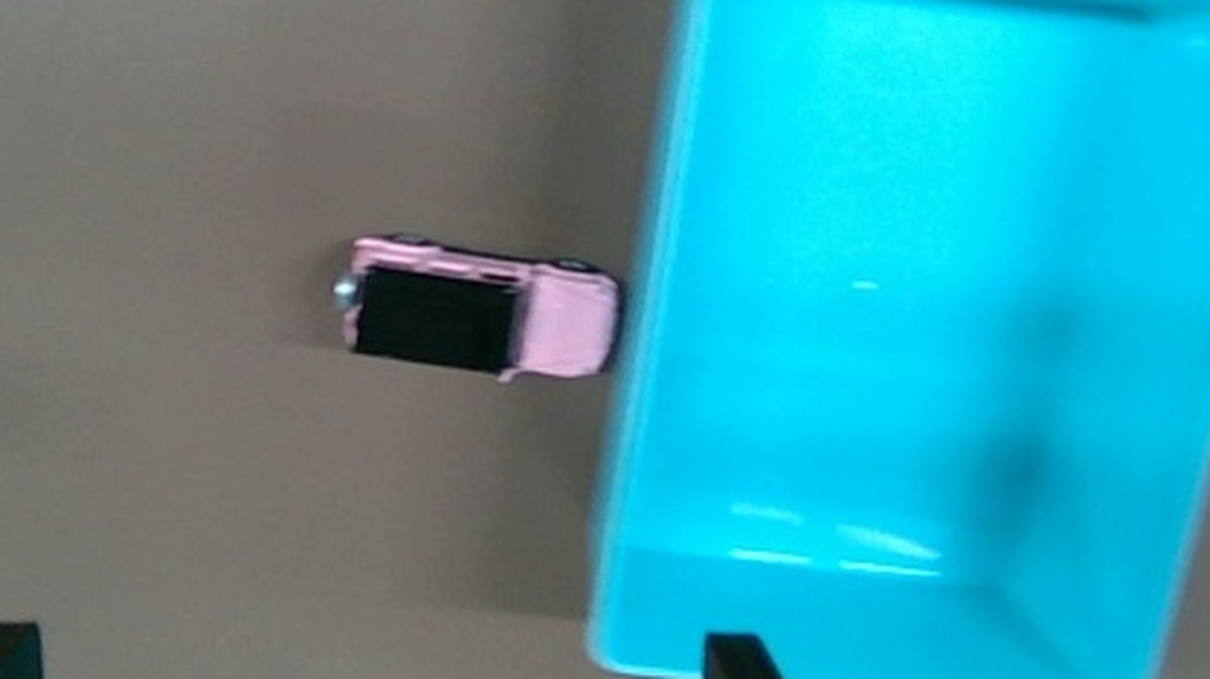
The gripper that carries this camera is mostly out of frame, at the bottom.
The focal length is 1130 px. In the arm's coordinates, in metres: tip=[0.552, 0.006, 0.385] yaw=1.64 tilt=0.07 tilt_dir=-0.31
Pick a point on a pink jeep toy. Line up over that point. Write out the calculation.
Pink jeep toy: at (471, 314)
Spot straight below the gripper: (446, 223)
Gap right in the picture ≈ 0.012 m
Gap up in the picture ≈ -0.034 m
Picture right, in the arm's axes = (cos(yaw), sin(yaw)) = (cos(1.64), sin(1.64)) = (-0.069, 0.998)
Picture up, in the arm's axes = (-sin(yaw), cos(yaw)) = (-0.998, -0.069)
Move = gap right * picture right + gap up * picture up = 0.012 * (-0.069, 0.998) + (-0.034) * (-0.998, -0.069) = (0.033, 0.014) m
Target = tip + move = (0.552, 0.006) + (0.033, 0.014) = (0.585, 0.020) m
Length of the move = sqrt(0.033^2 + 0.014^2) = 0.036 m
Lined up already (within 0.02 m)? 0.036 >= 0.02, so no
